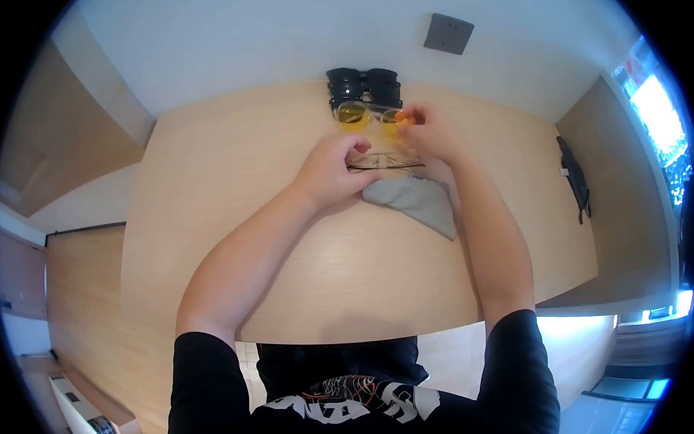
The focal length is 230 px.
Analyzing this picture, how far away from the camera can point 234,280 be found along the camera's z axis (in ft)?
0.794

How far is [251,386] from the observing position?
853 mm

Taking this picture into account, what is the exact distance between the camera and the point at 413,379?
0.436m

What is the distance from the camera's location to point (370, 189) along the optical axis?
13.33 inches

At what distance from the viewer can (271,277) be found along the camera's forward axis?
0.288 meters

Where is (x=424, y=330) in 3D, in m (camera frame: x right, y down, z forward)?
(0.116, 0.166, 0.299)

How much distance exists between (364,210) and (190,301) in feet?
0.899

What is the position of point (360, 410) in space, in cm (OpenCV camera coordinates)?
(1.7, 23.7, 21.0)

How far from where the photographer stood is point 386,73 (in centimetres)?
42.1

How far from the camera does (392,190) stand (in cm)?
34.0

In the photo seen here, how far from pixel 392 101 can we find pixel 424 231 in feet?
0.841

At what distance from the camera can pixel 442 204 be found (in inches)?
13.52

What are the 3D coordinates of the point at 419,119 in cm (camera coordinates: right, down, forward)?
(12.0, -16.5, 35.0)

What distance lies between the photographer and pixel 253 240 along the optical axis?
0.886 feet

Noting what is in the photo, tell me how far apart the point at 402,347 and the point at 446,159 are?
44.0 cm

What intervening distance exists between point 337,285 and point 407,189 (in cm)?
17.5
